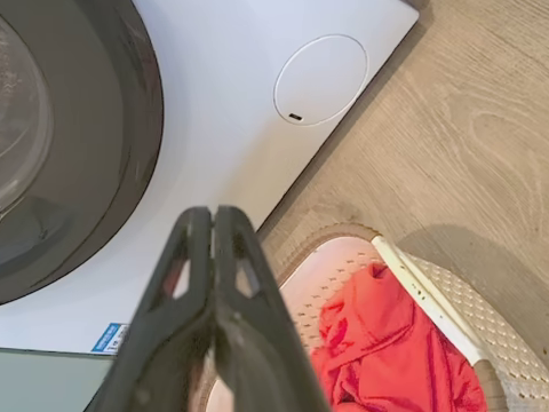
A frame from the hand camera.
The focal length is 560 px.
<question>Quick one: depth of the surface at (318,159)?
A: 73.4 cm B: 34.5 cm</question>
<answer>A</answer>
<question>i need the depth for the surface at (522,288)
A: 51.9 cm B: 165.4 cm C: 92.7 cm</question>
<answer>A</answer>
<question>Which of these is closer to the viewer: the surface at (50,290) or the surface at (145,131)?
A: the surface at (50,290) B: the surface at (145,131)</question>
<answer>B</answer>
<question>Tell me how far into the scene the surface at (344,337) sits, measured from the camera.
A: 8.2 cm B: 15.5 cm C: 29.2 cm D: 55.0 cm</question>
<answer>D</answer>
